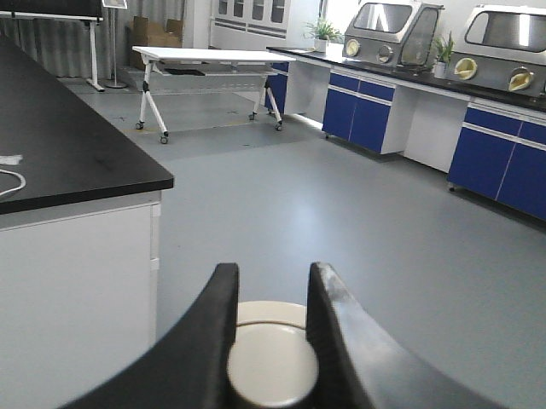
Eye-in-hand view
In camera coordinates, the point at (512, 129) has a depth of 2.783 metres.
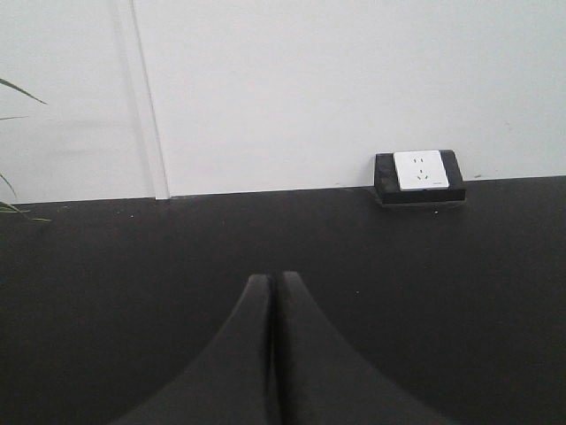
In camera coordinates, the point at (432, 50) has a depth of 0.771 metres.
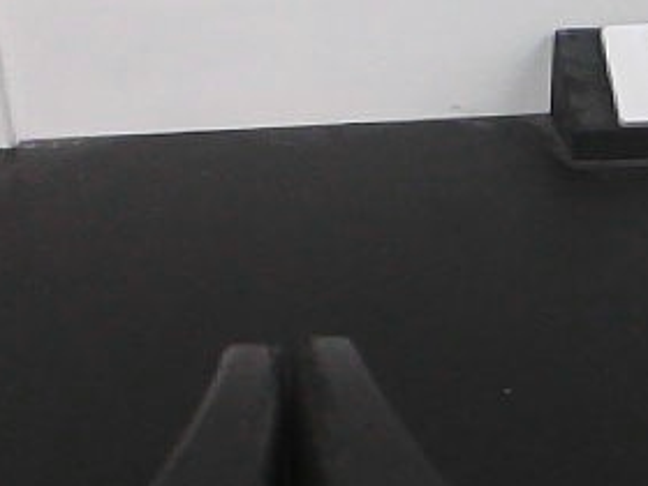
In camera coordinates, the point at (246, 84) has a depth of 0.866 metres.
